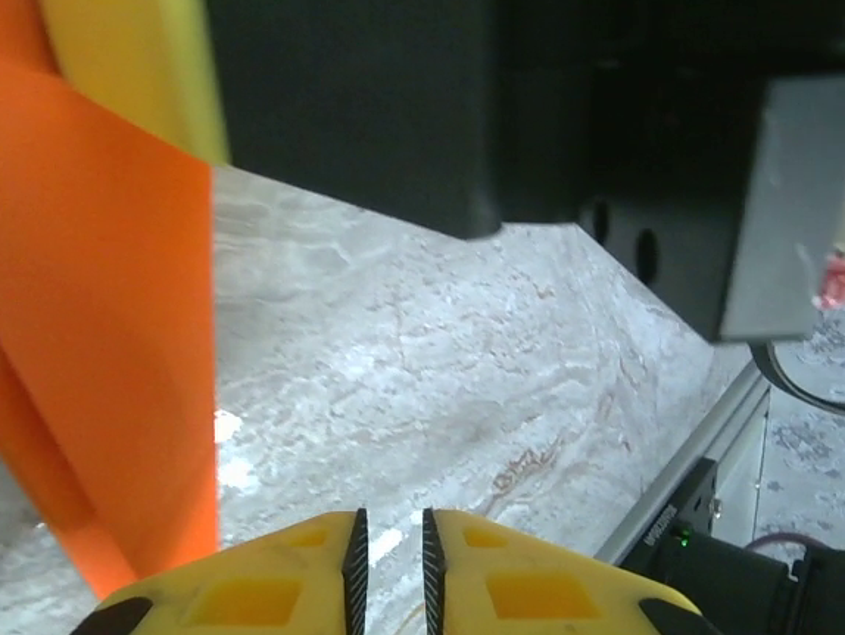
lateral gap to the orange paper seen at (86, 338) ... 5 centimeters left.
